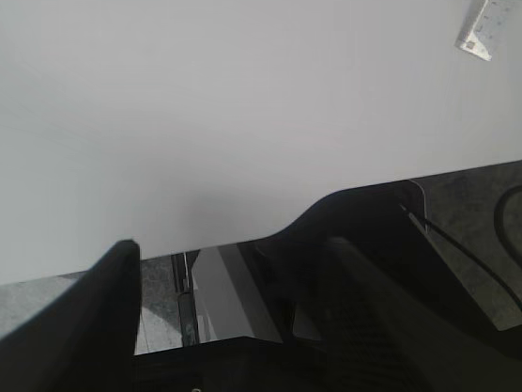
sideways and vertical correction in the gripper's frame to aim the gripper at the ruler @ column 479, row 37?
right by 178 mm, up by 30 mm
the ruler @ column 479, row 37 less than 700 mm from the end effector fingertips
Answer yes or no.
yes
